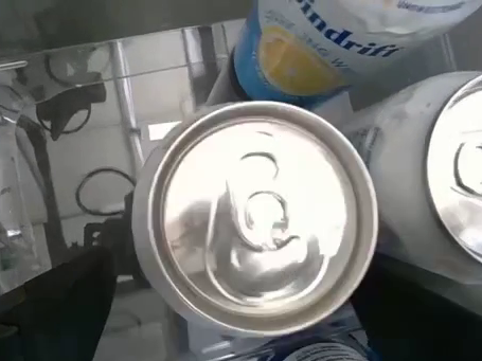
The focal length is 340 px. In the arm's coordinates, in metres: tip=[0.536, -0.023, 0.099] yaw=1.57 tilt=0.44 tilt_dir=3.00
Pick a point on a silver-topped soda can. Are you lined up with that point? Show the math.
Silver-topped soda can: at (255, 208)
Going straight down, the gripper lands at: (229, 251)
Error right in the image ≈ 0.005 m
Error up in the image ≈ 0.013 m
Image right, in the arm's axes = (cos(yaw), sin(yaw)) = (cos(1.57), sin(1.57)) = (0.001, 1.000)
Image up, in the arm's axes = (-sin(yaw), cos(yaw)) = (-1.000, 0.001)
Move = error right · image right + error up · image up = 0.005 · (0.001, 1.000) + 0.013 · (-1.000, 0.001) = (-0.013, 0.005) m
Goal = tip + move = (0.536, -0.023) + (-0.013, 0.005) = (0.523, -0.018) m
Distance to move = √((-0.013)² + 0.005²) = 0.014 m
Lined up (within 0.02 m)? 0.014 < 0.02, so yes
